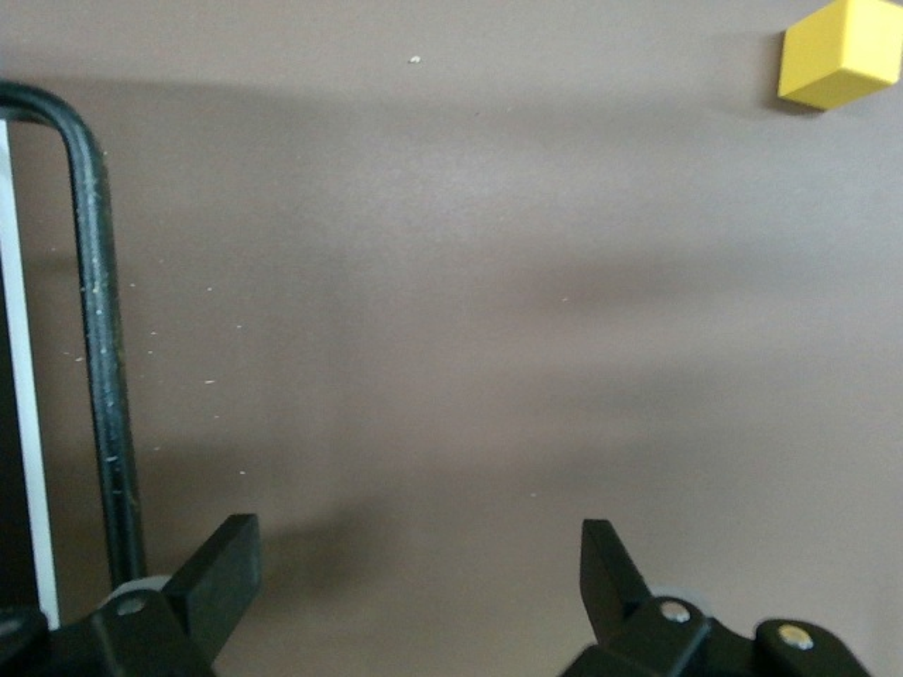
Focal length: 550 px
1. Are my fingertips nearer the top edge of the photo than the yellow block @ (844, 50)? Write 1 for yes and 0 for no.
0.
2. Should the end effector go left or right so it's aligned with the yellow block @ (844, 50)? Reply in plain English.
From the hand's current position, the yellow block @ (844, 50) is to the right.
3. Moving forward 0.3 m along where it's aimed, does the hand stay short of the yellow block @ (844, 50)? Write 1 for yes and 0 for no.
0
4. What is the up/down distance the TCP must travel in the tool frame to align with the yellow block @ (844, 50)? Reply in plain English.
In the eye-in-hand camera, the up/down gap between the gripper's aim and the yellow block @ (844, 50) is 0.235 m up.
